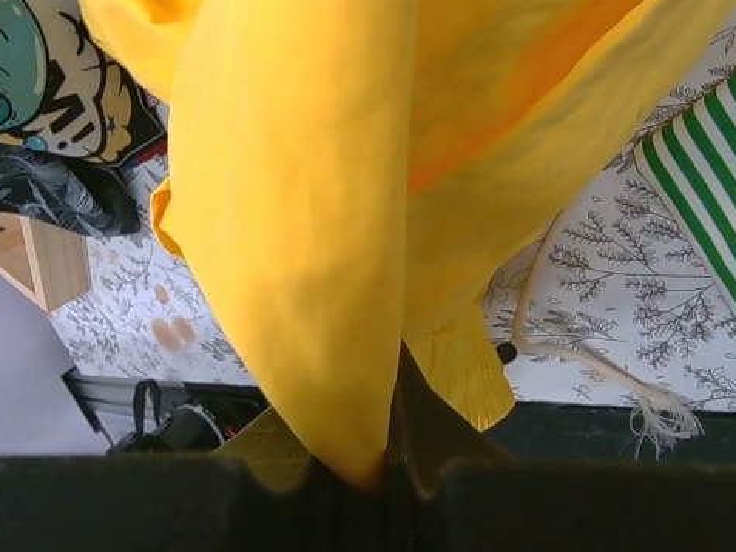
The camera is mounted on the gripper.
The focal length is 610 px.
> How far apart are the surface at (321, 367) and the surface at (3, 178) in real space, point to point? Roughly is fine. Reply in plain English.
About 450 mm, straight-line.
> Could you work out the distance between the surface at (111, 205) and the surface at (594, 338)? Roughly is fine. Reply in plain English.
I'd say 371 mm.
> Could you estimate how far the surface at (3, 178) is from the camera? Roughly is fine. Reply in plain English.
About 445 mm from the camera.
> Check whether the distance from the camera to the surface at (321, 367) is below 190 mm.
yes
> Could you estimate how far the surface at (641, 343) is from the camera? Roughly is fine. Reply in plain English.
Close to 308 mm.
> How much more depth does the surface at (111, 205) have than the surface at (594, 338)? Roughly is fine. Reply in plain English.
Estimated 156 mm.
> The surface at (577, 360) nearer to the lens than the surface at (667, 307)?
no
